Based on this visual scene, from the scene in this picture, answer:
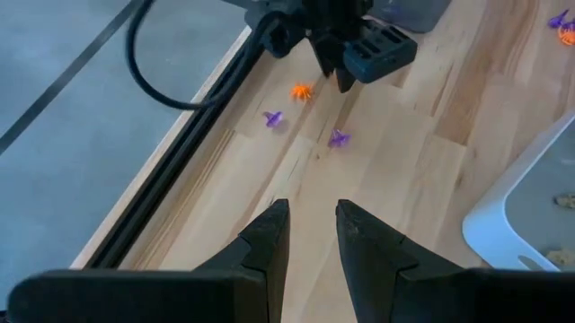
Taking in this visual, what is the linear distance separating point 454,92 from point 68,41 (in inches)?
77.79

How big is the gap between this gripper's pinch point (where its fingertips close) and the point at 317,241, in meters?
0.194

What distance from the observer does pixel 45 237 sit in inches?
46.57

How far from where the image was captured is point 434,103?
347 millimetres

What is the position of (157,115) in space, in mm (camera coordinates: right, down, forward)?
(-628, -232, 1383)

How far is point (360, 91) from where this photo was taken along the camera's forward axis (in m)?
0.357

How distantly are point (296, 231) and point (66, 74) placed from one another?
1.766m

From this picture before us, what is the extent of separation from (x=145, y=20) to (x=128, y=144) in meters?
0.788

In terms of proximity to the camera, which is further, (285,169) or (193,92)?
(193,92)

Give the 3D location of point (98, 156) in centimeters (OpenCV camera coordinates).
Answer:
(-87.0, -3.3, 131.4)

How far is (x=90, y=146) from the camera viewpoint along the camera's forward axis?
4.377ft

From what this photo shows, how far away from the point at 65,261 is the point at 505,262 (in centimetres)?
143.5

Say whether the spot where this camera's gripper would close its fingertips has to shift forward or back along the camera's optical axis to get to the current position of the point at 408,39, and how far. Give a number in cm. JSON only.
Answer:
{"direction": "forward", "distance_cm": 12.5}

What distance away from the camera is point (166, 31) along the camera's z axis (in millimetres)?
1585

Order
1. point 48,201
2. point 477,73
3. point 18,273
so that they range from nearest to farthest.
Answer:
point 477,73 < point 18,273 < point 48,201

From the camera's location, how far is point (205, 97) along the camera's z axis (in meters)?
0.342

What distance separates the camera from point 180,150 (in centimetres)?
32.4

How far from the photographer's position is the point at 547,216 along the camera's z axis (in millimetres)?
289

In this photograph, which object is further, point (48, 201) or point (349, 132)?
point (48, 201)

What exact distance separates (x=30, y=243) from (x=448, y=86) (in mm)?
1554

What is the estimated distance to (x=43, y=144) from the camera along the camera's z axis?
135.0 centimetres

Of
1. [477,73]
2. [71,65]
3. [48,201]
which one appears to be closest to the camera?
[477,73]

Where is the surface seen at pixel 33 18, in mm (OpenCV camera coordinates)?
(-1480, -843, 1669)

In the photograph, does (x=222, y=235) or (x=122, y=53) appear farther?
(x=122, y=53)

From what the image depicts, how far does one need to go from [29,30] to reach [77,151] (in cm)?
90.7

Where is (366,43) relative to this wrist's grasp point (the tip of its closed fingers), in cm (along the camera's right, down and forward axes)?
(5.3, -11.9, 13.0)

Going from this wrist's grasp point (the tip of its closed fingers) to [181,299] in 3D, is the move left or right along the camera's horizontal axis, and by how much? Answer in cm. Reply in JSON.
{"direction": "left", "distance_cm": 2.3}
